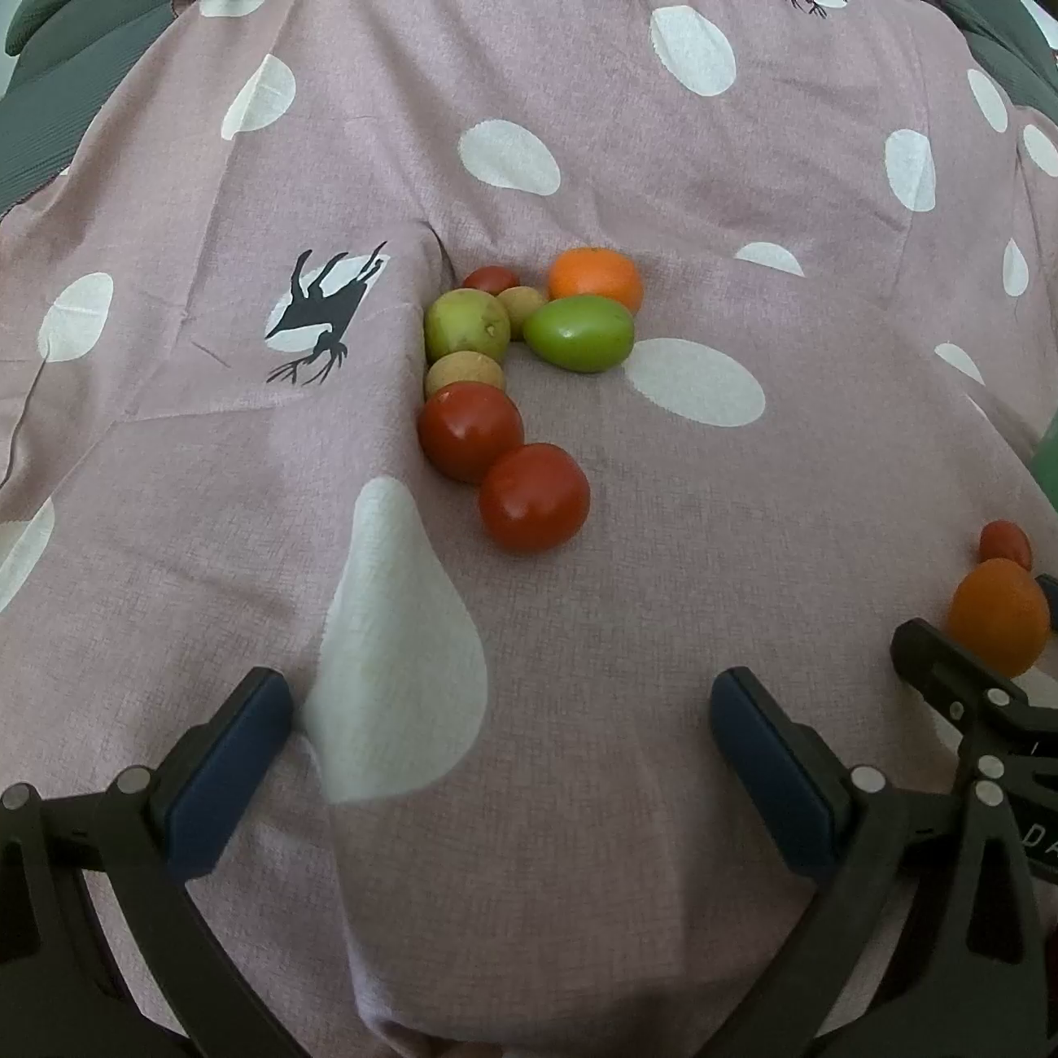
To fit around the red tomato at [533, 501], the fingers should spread 28 millimetres.
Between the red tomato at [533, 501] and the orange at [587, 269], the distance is 137 millimetres.
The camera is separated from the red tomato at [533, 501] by 122 millimetres.
